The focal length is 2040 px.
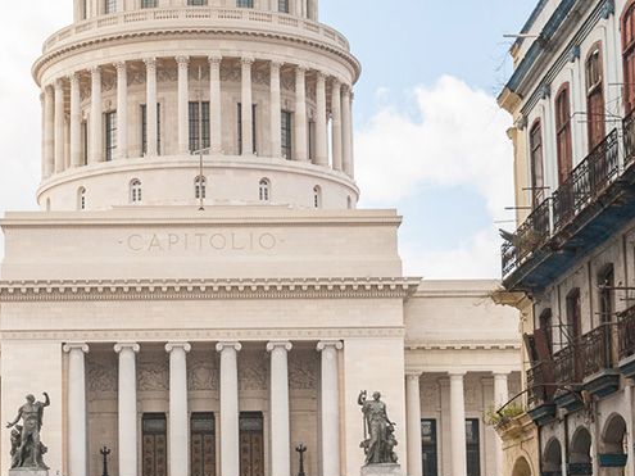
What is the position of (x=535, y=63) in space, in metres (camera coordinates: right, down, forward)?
(5.11, -4.09, 47.87)

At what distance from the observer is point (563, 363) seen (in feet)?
142

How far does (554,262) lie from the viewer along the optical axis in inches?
1725

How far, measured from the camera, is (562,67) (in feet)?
149

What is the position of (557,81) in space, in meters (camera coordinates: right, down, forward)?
(5.41, -3.53, 46.11)

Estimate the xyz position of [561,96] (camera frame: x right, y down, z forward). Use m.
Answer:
(5.47, -3.17, 45.94)

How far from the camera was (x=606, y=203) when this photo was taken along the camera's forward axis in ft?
123

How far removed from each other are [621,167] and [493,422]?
60.6 ft

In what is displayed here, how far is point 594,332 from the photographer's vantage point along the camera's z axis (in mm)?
40358

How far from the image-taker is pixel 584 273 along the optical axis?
42.7 meters

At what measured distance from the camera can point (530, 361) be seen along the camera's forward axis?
48657 mm

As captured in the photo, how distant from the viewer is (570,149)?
147ft

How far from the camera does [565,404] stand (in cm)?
4405
